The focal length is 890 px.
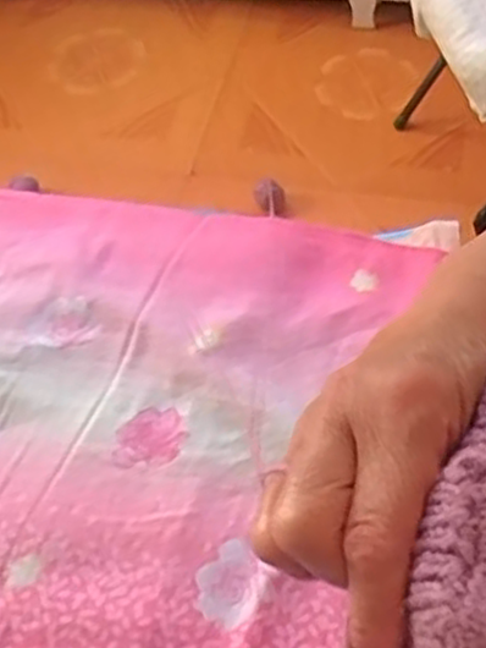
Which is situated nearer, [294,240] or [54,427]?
[54,427]

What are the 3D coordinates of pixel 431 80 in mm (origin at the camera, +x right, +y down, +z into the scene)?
(355, -459, 1623)

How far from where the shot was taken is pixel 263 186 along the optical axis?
160.6 cm

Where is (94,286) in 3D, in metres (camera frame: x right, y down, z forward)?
(-0.151, -0.040, 0.931)

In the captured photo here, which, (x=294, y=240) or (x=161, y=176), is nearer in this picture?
(x=294, y=240)

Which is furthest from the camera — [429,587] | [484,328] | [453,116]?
[453,116]

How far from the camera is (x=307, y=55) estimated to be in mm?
1819

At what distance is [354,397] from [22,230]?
0.809 metres

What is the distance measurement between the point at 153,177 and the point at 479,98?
74.9cm

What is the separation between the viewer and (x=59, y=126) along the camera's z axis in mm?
1805

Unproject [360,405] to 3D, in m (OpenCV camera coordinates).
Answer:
(0.034, 0.023, 0.254)

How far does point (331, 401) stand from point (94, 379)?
647mm

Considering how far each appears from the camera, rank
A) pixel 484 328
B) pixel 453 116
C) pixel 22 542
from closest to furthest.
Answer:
pixel 484 328
pixel 22 542
pixel 453 116

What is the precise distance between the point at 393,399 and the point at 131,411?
2.074ft

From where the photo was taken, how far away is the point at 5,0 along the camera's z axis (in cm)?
202.4

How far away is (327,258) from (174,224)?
0.176 metres

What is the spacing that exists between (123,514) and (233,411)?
0.435 ft

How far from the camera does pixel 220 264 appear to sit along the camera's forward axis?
0.934m

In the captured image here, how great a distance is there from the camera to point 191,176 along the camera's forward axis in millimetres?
1708

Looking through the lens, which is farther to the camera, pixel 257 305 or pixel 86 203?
pixel 86 203

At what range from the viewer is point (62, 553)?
0.793 metres

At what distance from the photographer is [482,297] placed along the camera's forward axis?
299 mm

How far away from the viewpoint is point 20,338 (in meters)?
0.923
